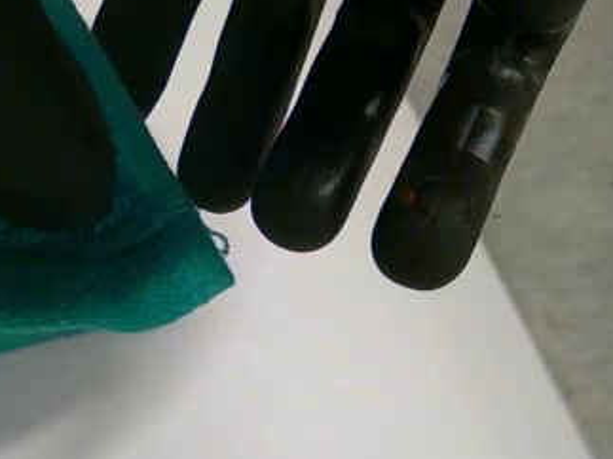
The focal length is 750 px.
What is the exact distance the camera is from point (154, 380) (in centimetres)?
22.9

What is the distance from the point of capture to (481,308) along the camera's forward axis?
21.18 inches

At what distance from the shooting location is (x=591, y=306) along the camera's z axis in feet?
1.934

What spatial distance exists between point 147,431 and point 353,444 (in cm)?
12.1

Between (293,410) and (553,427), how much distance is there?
33.4 centimetres

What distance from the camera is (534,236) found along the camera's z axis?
59.5 cm

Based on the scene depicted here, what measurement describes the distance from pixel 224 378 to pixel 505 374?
0.310 m

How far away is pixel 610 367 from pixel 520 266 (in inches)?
3.87

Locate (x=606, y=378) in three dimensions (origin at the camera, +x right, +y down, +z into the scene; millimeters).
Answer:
(223, 113, 597)

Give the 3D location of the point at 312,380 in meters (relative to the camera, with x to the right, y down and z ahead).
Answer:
(0.002, 0.062, 0.307)

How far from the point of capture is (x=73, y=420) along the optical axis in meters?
0.194

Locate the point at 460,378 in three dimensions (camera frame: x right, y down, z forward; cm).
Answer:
(8.8, 8.7, 45.0)

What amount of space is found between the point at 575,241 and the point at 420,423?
0.266m

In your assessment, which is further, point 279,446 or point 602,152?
point 602,152

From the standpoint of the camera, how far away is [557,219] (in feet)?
1.923

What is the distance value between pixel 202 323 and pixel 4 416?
95 millimetres

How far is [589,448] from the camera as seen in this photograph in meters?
0.613

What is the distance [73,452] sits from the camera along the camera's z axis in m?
0.190

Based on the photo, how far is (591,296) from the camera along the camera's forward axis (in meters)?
0.588
